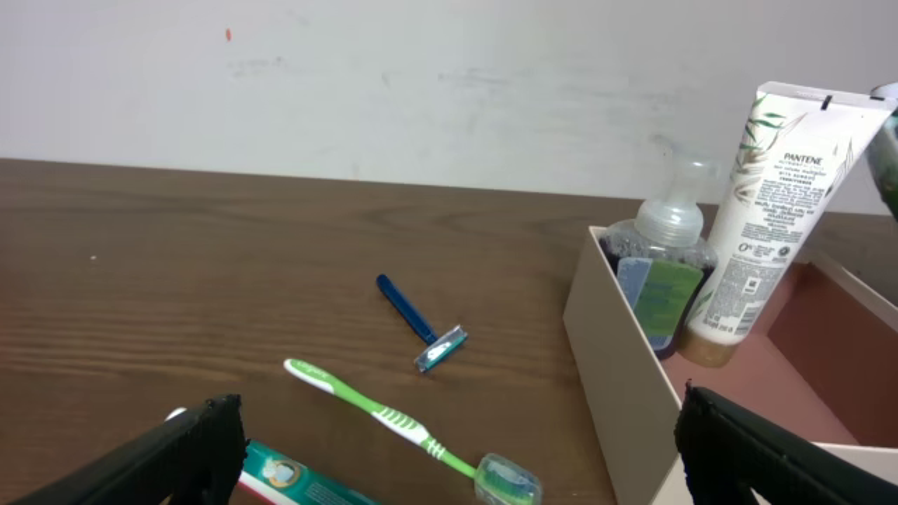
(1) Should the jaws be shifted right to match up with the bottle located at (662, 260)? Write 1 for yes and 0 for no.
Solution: 1
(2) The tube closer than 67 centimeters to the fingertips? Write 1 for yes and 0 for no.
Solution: 1
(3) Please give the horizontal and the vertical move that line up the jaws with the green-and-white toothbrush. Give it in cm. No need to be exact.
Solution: 3 centimeters to the right and 14 centimeters down in the tool frame.
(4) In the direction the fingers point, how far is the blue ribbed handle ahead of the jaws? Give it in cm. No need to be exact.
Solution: Approx. 26 centimeters.
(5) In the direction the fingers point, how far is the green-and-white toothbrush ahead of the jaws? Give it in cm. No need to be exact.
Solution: 9 centimeters forward.
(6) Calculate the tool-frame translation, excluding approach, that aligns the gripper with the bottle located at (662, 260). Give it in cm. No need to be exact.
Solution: To center the bottle located at (662, 260) on the tool axis, the gripper moves 14 centimeters to the right and 7 centimeters down.
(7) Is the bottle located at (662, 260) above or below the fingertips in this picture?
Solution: In the picture, the bottle located at (662, 260) is above the fingertips.
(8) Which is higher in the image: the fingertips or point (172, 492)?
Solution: The fingertips are higher in the image.
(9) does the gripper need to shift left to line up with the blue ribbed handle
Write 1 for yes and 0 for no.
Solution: 1
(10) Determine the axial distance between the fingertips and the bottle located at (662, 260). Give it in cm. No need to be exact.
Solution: The bottle located at (662, 260): 20 centimeters.
